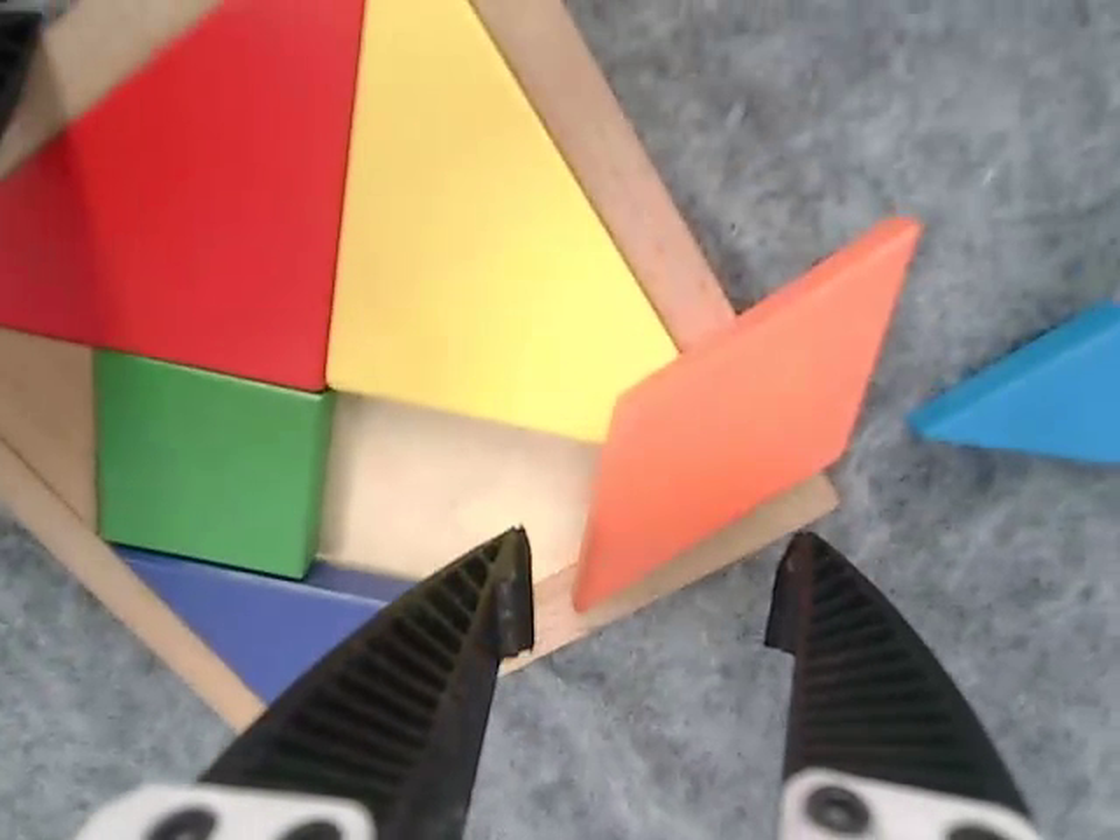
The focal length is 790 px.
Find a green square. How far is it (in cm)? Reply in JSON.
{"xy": [202, 455], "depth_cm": 14.8}
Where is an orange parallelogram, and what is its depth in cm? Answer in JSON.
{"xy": [734, 410], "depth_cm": 13.9}
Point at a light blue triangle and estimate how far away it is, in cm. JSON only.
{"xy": [1033, 384], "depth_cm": 13.6}
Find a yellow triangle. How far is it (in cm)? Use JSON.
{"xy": [475, 228], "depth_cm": 13.1}
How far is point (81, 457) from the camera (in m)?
0.149
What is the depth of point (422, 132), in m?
0.125
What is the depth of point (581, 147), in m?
0.127
